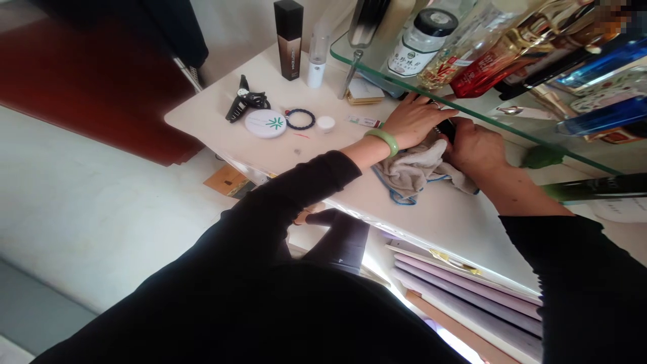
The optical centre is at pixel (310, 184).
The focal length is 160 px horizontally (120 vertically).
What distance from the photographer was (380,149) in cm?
24.3

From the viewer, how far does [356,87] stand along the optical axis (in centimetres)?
33.1

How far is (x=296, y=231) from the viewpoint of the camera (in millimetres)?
917

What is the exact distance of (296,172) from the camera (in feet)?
0.721

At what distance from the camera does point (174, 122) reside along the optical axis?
0.972ft

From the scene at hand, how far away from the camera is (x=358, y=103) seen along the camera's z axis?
0.339 m

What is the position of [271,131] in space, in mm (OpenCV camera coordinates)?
(-71, -127, 285)

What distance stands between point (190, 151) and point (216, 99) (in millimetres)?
904

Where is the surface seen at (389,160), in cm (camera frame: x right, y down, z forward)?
(14.3, -5.6, 28.6)

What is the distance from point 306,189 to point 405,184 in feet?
0.610

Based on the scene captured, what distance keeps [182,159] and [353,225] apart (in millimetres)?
1075

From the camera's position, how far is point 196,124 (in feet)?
0.970

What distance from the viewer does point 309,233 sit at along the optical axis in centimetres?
92.4

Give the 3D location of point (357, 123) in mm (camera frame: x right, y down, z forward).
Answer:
(100, -168, 330)

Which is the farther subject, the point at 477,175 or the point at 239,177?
the point at 239,177

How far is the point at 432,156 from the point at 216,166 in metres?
1.197

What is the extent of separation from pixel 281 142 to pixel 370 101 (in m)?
0.226

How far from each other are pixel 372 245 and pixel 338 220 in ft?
1.999

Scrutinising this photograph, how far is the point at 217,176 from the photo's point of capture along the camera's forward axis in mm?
767
